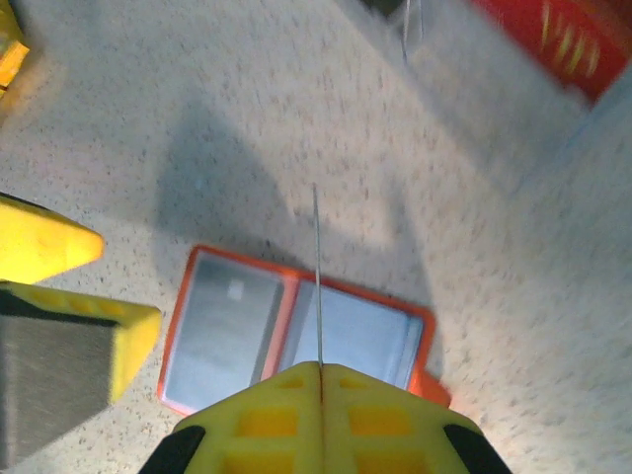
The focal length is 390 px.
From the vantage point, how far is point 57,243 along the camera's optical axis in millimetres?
223

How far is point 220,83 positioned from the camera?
27.1cm

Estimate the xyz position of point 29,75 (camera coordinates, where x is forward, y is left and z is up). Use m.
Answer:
(0.379, 0.285, 0.164)

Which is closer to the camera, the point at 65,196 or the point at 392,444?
the point at 392,444

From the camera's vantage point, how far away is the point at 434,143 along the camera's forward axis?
0.204 m

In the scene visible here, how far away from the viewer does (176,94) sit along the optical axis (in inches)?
11.38

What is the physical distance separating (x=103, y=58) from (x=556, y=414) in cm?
40.8

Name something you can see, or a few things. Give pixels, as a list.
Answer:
- edge-on card (317, 267)

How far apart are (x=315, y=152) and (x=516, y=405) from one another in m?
0.169

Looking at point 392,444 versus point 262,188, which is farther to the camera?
point 262,188

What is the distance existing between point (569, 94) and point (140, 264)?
28.5 centimetres

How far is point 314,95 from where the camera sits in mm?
238

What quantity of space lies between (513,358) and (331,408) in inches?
5.63

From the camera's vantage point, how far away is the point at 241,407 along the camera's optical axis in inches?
2.76

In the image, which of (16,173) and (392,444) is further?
(16,173)

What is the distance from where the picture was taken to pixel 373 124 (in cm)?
21.9

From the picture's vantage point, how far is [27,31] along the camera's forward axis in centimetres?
38.7

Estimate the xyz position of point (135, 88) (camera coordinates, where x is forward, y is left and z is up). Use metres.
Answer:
(0.309, 0.146, 0.123)
